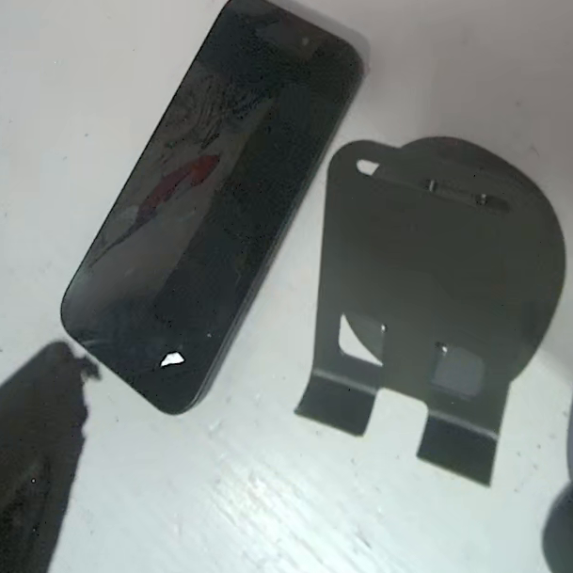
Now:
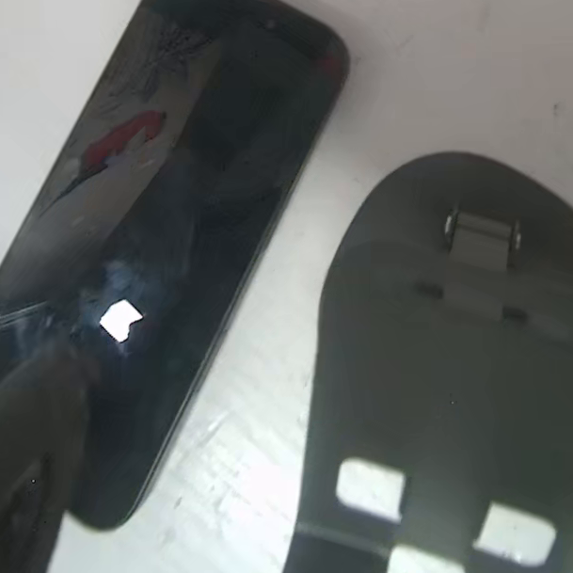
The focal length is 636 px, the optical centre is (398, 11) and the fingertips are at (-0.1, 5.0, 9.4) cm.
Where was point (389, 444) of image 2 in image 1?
[372, 300]
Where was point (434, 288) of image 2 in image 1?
[389, 170]
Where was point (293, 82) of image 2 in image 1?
[319, 85]
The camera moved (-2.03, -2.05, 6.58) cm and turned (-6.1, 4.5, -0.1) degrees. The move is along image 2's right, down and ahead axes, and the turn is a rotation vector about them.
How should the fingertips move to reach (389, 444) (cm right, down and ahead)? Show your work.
Match in image 1: (372, 300)
Lens distortion: small
Without the rotation = (372, 300) rotated by (6.1, -4.5, 0.1) degrees = (323, 223)
Disparity in y = 223 − 444 = -221 px
Pixels from centre = 223 − 11 = 212 px
Depth = (focal length × move down − pixels from centre × move ahead) / disparity = (636 × (-2.05) − 212 × 6.58) / (-221) = (-1303.8 − 1394.96) / (-221) = -2698.76 / (-221) = 12.2 cm
Right of the camera ≈ -0.2 cm
Down from the camera ≈ 7.8 cm
Offset = (right, down, depth) − fingertips = (-0.2, 7.8, 12.2) − (-0.1, 5.0, 9.4) = (-0.1, 2.8, 2.8) cm
Between the fingers? no
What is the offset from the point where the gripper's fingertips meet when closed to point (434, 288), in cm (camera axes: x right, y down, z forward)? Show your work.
Match in image 1: (389, 170)
Lens distortion: small
Without the rotation = (389, 170) rotated by (6.1, -4.5, 0.1) degrees = (339, 100)
Disparity in y = 100 − 288 = -188 px
Pixels from centre = 100 − 11 = 89 px
Depth = (focal length × move down − pixels from centre × move ahead) / disparity = (636 × (-2.05) − 89 × 6.58) / (-188) = (-1303.8 − 585.62) / (-188) = -1889.42 / (-188) = 10.1 cm
Right of the camera ≈ 0.6 cm
Down from the camera ≈ 4.1 cm
Offset = (right, down, depth) − fingertips = (0.6, 4.1, 10.1) − (-0.1, 5.0, 9.4) = (0.7, -0.9, 0.7) cm
Between the fingers? maybe
